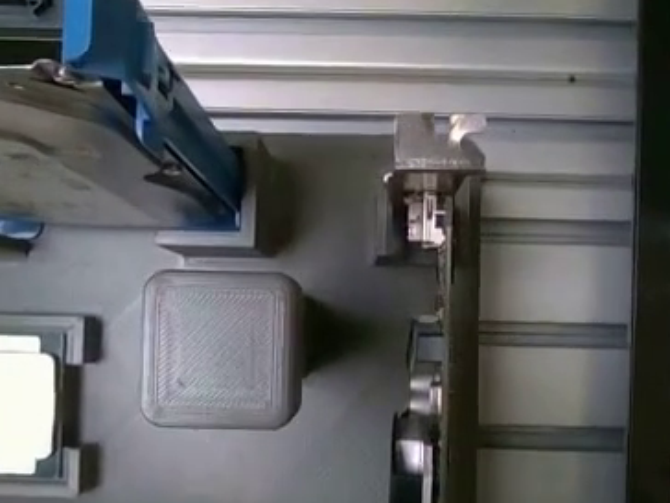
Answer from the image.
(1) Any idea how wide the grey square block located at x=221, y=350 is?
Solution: 2.9 cm
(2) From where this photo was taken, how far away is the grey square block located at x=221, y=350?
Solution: 12.9 cm
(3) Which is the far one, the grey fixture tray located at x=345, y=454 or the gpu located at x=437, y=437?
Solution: The grey fixture tray
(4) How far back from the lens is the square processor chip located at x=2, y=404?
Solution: 25.3 cm
